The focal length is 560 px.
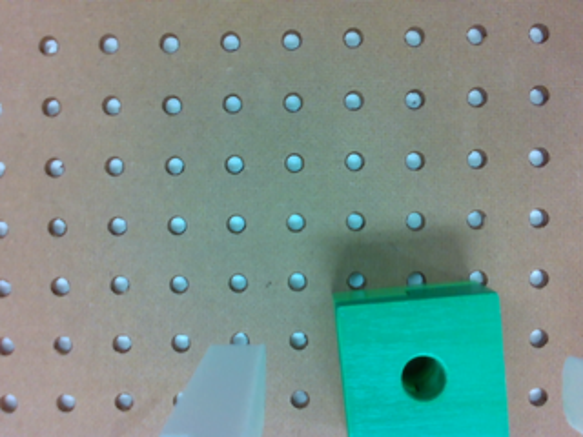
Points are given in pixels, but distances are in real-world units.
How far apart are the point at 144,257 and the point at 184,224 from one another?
2.2cm

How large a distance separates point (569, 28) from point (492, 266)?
10.2 cm

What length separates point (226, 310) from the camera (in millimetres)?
239

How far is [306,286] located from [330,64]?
0.307 ft

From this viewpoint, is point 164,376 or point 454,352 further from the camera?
point 164,376

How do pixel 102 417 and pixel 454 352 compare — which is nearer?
pixel 454 352

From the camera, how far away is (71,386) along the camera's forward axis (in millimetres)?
242

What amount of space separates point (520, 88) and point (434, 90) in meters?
0.035

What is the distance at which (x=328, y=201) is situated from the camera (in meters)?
0.235

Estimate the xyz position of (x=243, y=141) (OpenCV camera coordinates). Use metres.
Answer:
(-0.021, -0.032, 0.235)

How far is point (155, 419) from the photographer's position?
9.54 inches

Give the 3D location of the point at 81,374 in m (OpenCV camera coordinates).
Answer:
(-0.091, 0.067, 0.242)

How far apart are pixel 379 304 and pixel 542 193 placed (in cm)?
8.7

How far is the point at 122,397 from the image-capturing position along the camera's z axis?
243mm

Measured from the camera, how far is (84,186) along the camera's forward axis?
9.34 inches

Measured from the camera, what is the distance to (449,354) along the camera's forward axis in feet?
0.677

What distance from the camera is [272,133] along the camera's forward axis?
0.769 feet

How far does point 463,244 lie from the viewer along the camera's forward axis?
0.235 metres

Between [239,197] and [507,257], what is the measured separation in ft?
0.378

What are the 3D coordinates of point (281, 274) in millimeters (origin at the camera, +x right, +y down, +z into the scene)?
(-5, 24, 238)

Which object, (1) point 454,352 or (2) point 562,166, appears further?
(2) point 562,166
